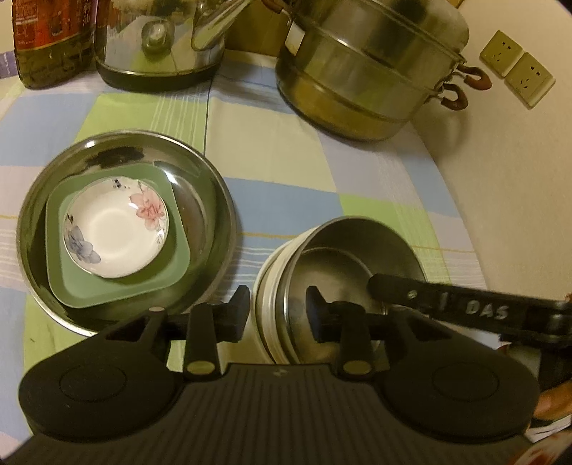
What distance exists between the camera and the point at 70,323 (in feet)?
0.459

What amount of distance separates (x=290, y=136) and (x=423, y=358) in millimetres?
346

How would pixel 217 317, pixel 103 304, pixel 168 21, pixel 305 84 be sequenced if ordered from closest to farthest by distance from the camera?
pixel 217 317, pixel 103 304, pixel 168 21, pixel 305 84

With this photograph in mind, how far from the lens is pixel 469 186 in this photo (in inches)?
16.66

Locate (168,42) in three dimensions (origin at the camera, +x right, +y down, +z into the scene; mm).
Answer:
(-146, -241, 260)

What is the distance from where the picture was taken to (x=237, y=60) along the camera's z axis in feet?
1.401

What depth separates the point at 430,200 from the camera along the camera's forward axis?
41.2 cm

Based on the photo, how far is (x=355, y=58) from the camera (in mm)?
277

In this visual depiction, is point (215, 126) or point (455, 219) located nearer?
point (215, 126)

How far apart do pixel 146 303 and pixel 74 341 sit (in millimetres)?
78

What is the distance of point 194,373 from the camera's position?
5.8 cm

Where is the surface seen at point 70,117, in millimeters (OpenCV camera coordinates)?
(-281, -148, 249)

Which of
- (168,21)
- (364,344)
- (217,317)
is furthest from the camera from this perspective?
(168,21)

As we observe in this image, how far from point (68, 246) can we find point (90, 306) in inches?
2.17

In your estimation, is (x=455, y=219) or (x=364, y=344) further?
(x=455, y=219)

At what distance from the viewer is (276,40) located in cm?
44.5

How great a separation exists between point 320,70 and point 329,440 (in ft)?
1.237

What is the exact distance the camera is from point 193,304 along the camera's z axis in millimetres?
188

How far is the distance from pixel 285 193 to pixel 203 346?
25.1cm

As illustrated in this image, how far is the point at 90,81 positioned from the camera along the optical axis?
0.290 m

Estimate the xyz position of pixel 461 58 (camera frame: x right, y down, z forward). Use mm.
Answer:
(249, -234, 248)

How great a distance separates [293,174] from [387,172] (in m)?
0.176

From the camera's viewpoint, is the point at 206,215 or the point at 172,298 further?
the point at 206,215
